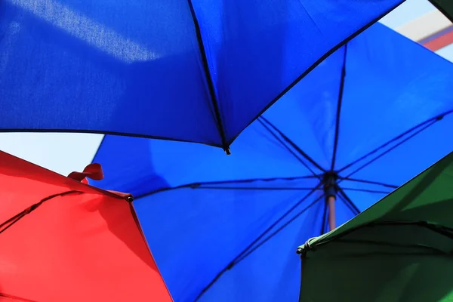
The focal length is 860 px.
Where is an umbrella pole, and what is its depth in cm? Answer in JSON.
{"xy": [331, 196], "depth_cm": 176.7}
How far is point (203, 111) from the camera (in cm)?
140.0
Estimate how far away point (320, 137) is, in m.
1.720
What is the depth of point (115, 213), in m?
1.330
